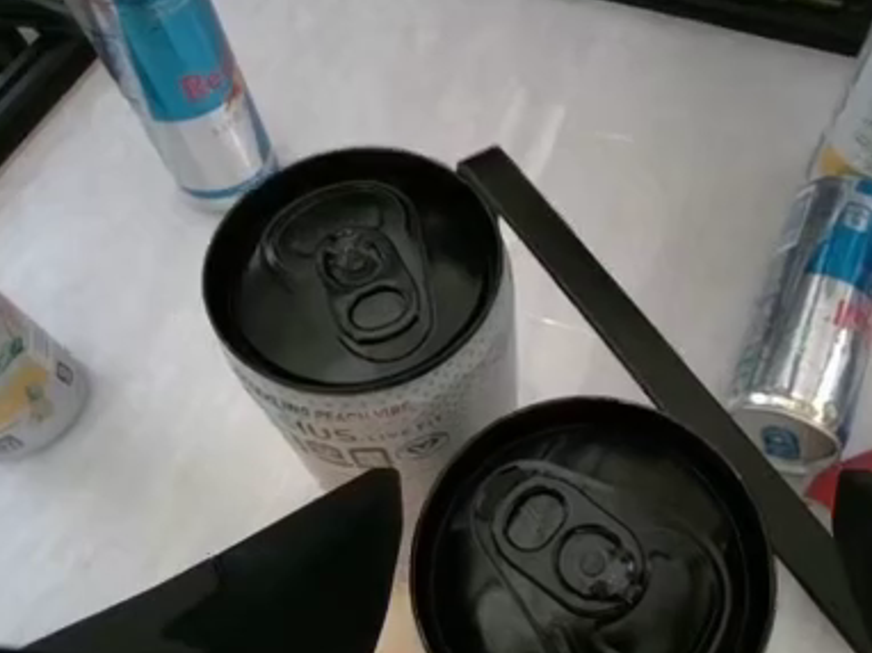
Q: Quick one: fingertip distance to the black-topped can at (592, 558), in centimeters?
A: 1.0 centimeters
